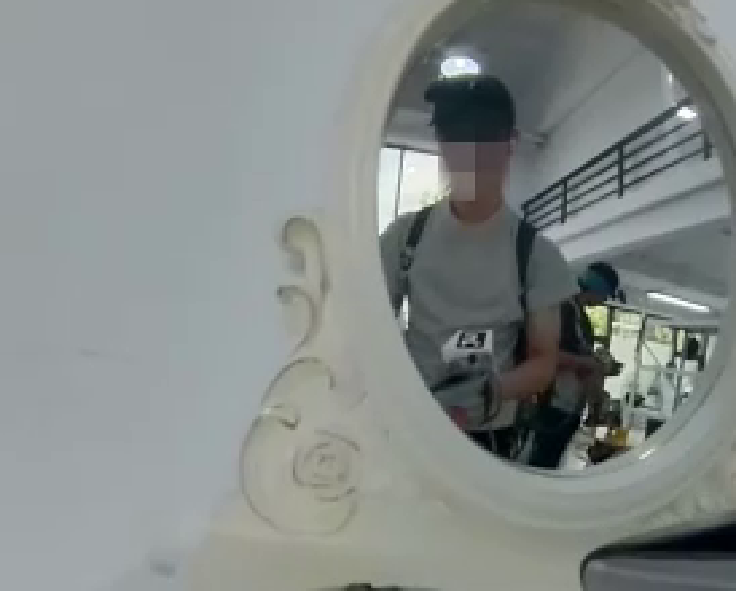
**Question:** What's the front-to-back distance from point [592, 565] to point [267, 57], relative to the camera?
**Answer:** 25.5cm

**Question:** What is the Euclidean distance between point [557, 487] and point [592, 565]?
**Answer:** 26.7cm

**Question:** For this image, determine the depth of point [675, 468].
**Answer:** 34.0cm

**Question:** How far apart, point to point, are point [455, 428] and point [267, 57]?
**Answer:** 39.6cm

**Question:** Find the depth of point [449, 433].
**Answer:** 34.8cm

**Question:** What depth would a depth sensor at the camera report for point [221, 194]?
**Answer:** 36.5cm

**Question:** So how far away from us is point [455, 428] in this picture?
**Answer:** 35.0cm

